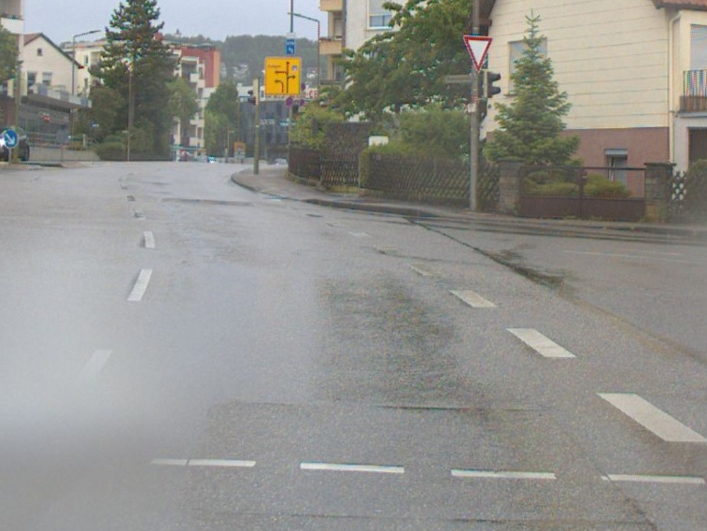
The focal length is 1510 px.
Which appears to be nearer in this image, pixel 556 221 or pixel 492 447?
pixel 492 447

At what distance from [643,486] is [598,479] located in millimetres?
298

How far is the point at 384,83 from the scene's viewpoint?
137 feet

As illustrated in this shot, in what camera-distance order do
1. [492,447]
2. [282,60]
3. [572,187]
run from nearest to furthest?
[492,447] → [572,187] → [282,60]

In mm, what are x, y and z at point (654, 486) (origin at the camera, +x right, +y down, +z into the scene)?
(1368, 955, 6919)

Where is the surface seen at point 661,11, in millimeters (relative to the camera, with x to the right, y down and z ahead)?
(6746, -5274, 32537)

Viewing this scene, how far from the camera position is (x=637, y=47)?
110 feet

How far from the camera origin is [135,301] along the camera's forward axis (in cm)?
1345

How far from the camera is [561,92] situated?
32218mm

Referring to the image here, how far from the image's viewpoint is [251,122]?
6240 cm

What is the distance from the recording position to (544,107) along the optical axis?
3204 cm

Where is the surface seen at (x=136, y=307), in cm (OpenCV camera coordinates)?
(-189, 34, 1328)

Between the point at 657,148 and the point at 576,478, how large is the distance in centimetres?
2652

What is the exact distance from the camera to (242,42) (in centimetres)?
6181

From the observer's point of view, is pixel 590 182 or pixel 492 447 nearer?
pixel 492 447

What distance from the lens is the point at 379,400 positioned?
9.00 meters

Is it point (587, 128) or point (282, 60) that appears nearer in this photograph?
point (587, 128)

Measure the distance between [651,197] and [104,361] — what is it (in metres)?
20.0

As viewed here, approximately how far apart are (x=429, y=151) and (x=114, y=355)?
2571cm

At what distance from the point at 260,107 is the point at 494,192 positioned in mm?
20626

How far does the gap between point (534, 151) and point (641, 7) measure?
14.0ft

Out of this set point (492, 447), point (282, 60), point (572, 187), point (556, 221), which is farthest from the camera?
point (282, 60)

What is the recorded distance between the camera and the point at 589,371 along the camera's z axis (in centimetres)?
1030
